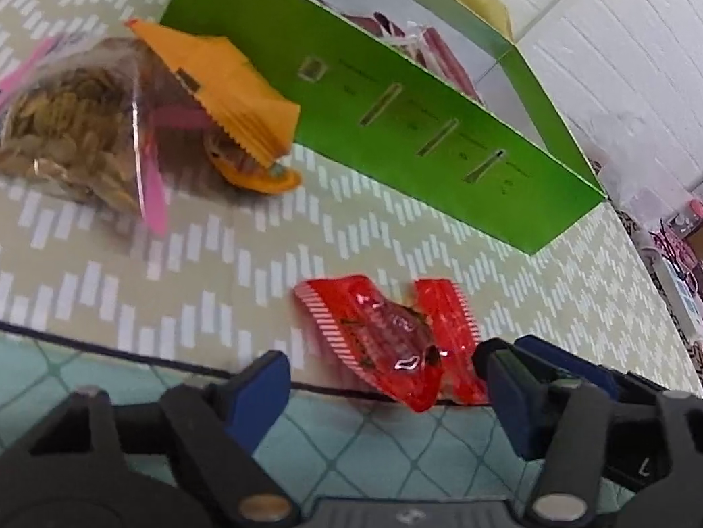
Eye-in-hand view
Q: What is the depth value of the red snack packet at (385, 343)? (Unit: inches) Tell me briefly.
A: The z-distance from the camera to the red snack packet at (385, 343) is 7.3 in.
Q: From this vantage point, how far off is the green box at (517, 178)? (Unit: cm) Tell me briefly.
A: From the lens, the green box at (517, 178) is about 28.4 cm away.
